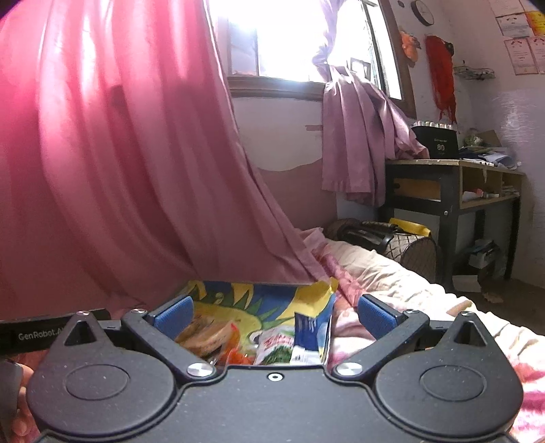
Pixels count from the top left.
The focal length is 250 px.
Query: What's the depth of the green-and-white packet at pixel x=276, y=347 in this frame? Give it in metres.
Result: 0.339 m.
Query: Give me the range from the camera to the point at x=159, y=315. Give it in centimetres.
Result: 9.5 cm.
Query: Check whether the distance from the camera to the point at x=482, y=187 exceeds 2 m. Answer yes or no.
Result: No.
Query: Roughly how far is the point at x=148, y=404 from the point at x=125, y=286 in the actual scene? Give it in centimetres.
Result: 66.4 cm.
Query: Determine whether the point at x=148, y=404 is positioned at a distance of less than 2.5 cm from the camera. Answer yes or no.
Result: No.
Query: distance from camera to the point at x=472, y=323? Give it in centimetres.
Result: 6.9 cm.
